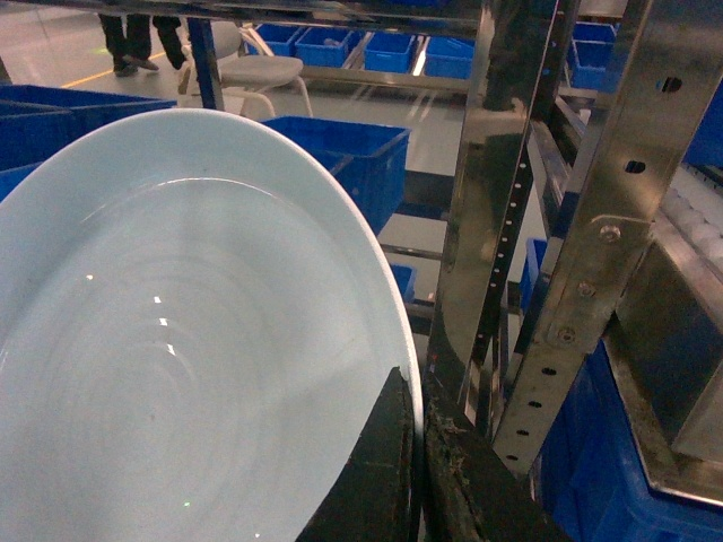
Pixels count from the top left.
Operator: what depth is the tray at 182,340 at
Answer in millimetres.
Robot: 138 millimetres, roughly.
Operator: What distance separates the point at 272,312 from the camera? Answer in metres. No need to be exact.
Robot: I'd say 0.13 metres.
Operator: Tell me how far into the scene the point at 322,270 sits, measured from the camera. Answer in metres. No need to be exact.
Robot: The point at 322,270 sits about 0.12 metres away.
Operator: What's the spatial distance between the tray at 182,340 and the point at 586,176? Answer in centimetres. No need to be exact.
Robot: It's about 28 centimetres.
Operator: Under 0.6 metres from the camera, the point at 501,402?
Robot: yes
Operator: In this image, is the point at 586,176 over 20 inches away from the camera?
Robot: no
